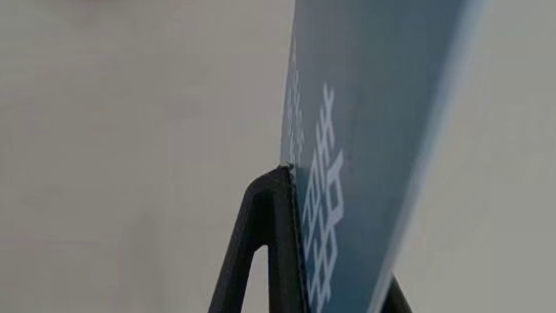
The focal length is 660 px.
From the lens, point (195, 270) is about 319mm away.
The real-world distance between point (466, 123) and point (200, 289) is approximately 159mm.
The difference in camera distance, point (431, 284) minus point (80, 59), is -57mm.
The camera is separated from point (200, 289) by 322mm.
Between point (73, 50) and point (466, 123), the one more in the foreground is point (466, 123).
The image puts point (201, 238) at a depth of 310mm.
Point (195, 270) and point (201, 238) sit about 20mm from each other.
